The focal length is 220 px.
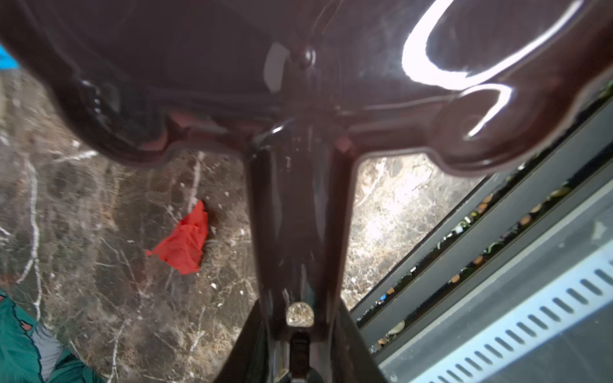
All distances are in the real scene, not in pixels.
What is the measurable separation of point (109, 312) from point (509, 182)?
0.506 m

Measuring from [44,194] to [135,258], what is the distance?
6.12 inches

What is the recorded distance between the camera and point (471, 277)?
0.199 meters

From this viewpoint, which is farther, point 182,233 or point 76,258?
point 76,258

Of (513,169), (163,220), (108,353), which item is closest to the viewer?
(513,169)

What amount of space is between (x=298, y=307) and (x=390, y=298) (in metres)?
0.180

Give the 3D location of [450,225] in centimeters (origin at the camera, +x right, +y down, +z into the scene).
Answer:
(12.1, 2.6, 19.0)

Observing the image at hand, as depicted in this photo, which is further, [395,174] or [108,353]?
[108,353]

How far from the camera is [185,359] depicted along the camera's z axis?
0.311 metres

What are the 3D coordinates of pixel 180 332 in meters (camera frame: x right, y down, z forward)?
(-0.172, 0.180, 0.299)

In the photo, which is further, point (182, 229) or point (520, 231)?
point (182, 229)

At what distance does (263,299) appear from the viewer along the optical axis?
75 mm

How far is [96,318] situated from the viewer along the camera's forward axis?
33.3 cm

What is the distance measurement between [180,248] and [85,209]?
0.155 meters

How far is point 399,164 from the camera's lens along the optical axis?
184 millimetres

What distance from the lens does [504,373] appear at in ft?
0.696

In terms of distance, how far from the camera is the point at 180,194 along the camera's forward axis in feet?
0.784

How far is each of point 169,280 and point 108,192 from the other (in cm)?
12.6

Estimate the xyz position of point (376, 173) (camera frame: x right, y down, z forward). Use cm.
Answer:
(6.0, -1.5, 19.1)

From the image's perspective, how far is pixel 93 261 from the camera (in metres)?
0.300

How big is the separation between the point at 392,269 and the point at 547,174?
133mm

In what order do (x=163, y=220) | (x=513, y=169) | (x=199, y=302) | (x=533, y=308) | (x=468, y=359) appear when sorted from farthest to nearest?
(x=199, y=302) > (x=163, y=220) > (x=468, y=359) > (x=533, y=308) > (x=513, y=169)

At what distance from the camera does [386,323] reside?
0.228 meters
